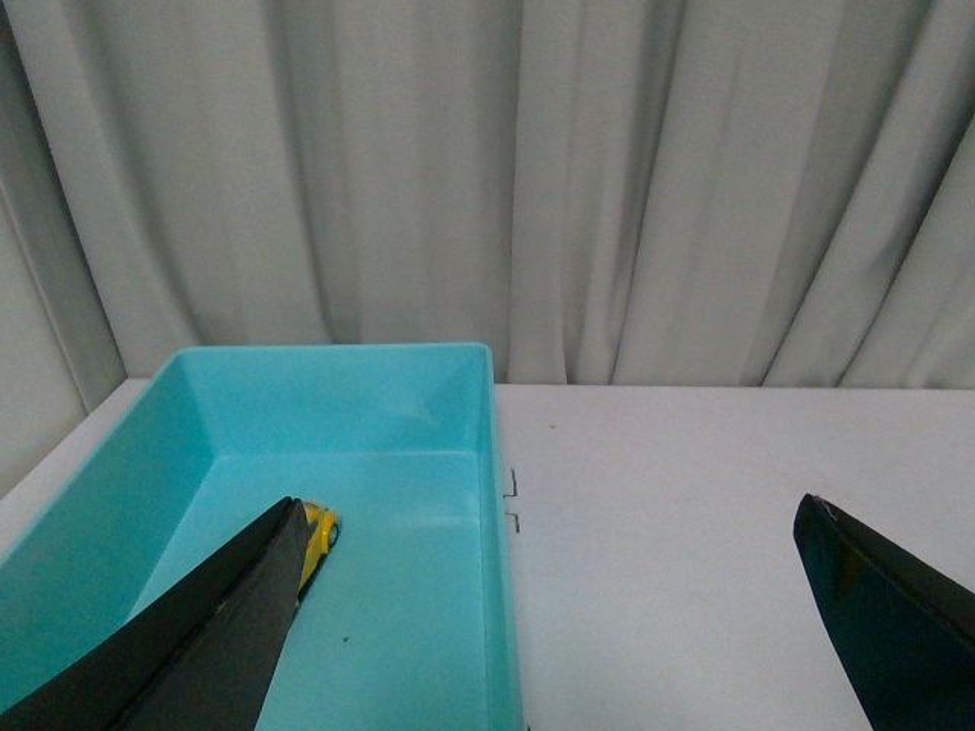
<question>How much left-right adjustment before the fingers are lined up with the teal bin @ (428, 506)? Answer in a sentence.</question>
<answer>The lateral offset of the teal bin from the gripper fingertips is 52 mm left.</answer>
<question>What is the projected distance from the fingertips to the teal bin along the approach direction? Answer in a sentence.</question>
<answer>The approach depth from the fingertips to the teal bin is about 270 mm.</answer>
